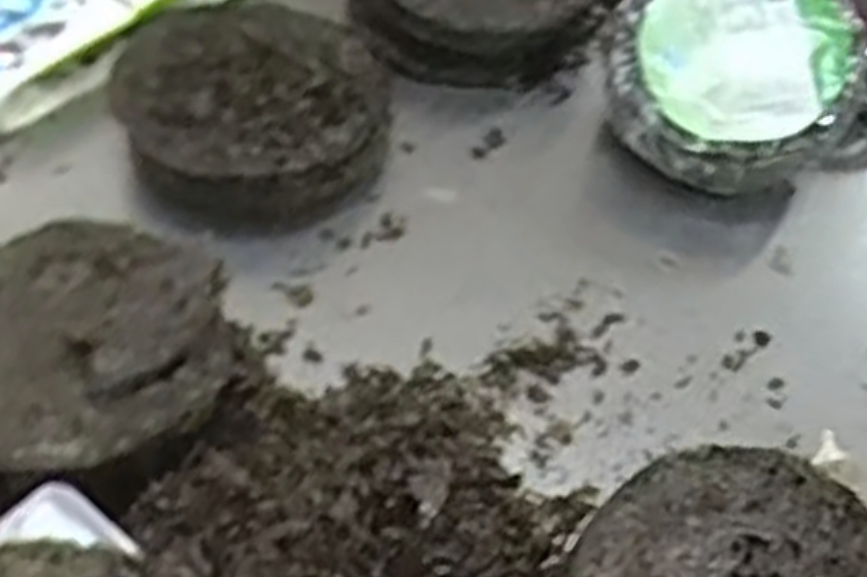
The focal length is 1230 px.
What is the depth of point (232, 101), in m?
0.920
